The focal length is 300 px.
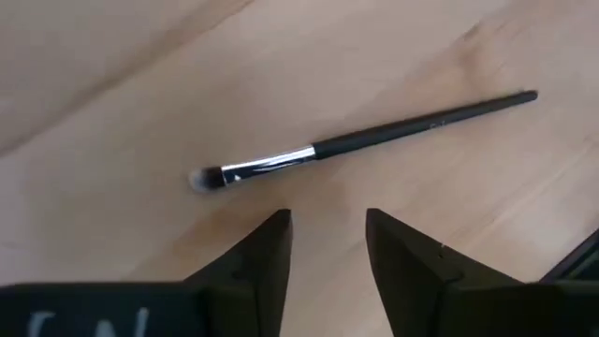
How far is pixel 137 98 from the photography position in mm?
86

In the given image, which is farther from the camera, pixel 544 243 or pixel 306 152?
pixel 544 243

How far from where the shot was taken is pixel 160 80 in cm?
8.7

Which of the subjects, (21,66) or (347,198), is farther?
(347,198)

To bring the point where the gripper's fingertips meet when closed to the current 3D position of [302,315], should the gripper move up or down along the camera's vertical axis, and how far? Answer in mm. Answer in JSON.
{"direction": "down", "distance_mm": 42}

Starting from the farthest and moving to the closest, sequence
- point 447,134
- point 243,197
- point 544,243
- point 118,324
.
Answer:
point 544,243
point 447,134
point 243,197
point 118,324

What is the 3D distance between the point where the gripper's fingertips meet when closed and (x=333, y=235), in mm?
16

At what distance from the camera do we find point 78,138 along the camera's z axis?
0.084 metres

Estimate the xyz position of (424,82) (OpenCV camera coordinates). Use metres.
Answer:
(0.048, -0.035, 0.119)

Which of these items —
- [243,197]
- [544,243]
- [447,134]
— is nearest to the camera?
[243,197]

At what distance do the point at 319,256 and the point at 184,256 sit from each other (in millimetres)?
52

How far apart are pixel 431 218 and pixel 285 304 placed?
76 millimetres

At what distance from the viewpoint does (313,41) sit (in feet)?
0.327

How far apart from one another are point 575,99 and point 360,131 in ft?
0.416

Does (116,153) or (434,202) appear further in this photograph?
(434,202)

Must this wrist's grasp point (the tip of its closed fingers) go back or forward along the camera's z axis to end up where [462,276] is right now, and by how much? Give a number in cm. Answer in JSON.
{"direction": "back", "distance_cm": 5.0}

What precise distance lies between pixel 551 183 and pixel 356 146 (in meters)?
0.130

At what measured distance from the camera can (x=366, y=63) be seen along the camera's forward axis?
0.355ft

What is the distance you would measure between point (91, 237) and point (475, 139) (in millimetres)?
155

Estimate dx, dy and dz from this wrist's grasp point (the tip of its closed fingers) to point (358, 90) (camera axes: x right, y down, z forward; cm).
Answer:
(1.1, -4.8, 0.0)

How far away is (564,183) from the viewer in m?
0.170

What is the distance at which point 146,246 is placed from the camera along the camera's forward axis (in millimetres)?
98

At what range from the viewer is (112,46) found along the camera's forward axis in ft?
0.266

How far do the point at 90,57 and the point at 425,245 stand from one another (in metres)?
0.100

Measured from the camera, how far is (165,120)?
9.0 cm

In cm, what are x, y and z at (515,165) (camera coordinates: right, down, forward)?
(10.8, -0.3, 15.1)

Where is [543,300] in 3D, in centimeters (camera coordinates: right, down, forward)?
(3.0, 1.6, 3.7)
